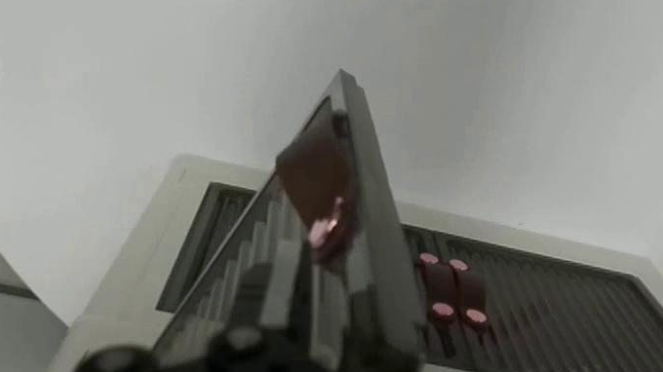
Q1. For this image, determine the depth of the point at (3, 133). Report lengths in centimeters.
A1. About 65.9 centimeters

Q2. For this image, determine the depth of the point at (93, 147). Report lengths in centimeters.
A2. About 66.1 centimeters

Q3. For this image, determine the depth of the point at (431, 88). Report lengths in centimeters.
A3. About 62.8 centimeters

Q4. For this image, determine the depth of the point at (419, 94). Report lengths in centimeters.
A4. About 63.1 centimeters

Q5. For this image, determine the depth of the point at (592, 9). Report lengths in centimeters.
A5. About 59.7 centimeters

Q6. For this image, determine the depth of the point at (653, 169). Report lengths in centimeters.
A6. About 64.7 centimeters

